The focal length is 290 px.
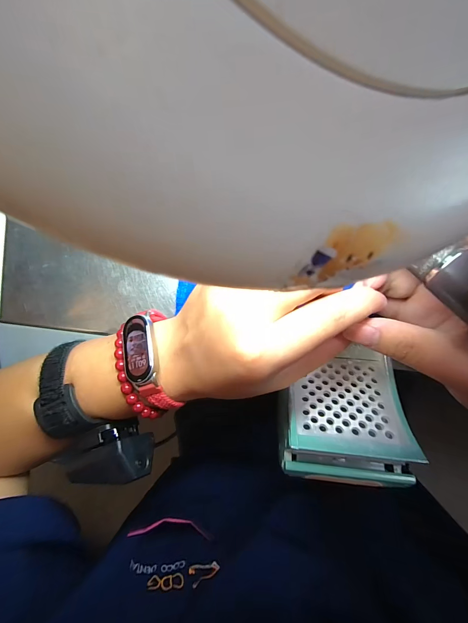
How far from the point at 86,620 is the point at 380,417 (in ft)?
0.913

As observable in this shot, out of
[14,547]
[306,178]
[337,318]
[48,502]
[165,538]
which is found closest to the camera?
[337,318]

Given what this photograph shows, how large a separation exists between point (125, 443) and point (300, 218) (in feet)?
0.632

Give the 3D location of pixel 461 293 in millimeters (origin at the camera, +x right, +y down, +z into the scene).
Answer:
(106, -8, 136)

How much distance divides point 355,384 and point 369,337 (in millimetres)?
67

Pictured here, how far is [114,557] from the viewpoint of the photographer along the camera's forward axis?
257 mm

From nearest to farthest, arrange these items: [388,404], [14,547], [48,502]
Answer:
[388,404]
[14,547]
[48,502]

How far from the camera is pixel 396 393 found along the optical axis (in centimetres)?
19.9

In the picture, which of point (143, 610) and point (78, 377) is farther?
point (143, 610)

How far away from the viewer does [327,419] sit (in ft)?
0.622

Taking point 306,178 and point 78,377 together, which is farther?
point 78,377

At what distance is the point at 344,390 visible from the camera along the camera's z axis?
20.5 cm

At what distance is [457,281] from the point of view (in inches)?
5.34

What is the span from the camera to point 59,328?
10.20 inches

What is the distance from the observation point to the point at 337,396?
20.2cm

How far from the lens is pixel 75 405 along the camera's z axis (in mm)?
199

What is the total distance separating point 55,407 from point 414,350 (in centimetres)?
22.3

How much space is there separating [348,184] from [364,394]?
13.9cm

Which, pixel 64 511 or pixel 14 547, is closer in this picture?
pixel 14 547

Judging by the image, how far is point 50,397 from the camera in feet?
0.668

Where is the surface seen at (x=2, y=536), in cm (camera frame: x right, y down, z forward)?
(-17.1, 16.6, 21.5)

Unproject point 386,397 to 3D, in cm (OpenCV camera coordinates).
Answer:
(10.4, 5.9, 19.9)

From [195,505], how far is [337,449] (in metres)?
0.228
